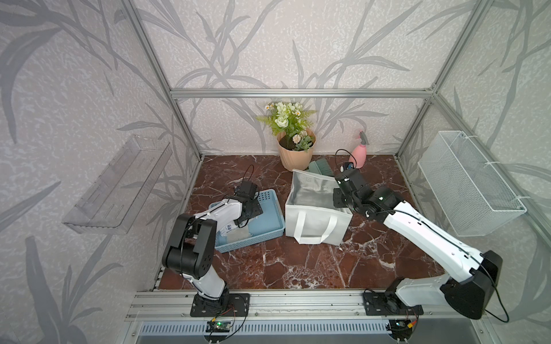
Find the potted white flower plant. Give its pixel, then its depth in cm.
(295, 140), 103.2 cm
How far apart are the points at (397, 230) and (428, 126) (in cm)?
77.1
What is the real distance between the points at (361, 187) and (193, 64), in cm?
83.5
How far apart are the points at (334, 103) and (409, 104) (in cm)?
37.0
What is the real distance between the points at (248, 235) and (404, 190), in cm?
80.3
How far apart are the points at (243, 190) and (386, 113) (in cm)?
81.4
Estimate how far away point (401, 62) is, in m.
0.885
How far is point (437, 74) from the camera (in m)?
0.917
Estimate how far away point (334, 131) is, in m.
1.161
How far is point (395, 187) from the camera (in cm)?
109.3
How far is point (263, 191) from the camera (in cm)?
97.2
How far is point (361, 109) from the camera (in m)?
1.064
